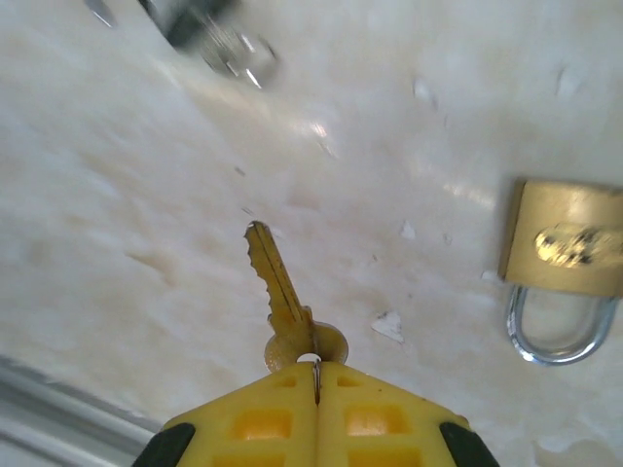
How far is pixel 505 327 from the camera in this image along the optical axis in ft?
0.530

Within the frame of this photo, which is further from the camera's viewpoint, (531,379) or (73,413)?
(73,413)

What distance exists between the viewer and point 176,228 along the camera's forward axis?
0.172 meters

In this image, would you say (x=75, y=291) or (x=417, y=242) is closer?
(x=417, y=242)

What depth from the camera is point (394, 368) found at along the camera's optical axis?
0.567 feet

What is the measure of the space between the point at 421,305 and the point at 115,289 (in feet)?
0.470

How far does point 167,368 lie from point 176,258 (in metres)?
0.058

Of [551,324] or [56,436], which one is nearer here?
[551,324]

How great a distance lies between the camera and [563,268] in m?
0.138

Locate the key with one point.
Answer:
(276,282)

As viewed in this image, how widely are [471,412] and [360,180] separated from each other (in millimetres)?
116

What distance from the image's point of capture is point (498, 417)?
17.1 centimetres

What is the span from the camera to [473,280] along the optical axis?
6.26 inches

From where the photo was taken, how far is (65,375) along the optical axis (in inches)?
7.88

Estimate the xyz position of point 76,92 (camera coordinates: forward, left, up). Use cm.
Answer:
(16.5, 10.2, 6.3)

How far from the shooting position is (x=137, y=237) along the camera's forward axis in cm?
17.6

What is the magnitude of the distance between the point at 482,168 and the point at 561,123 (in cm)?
3.2

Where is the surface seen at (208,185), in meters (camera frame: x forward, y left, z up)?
(0.166, 0.045, 0.023)
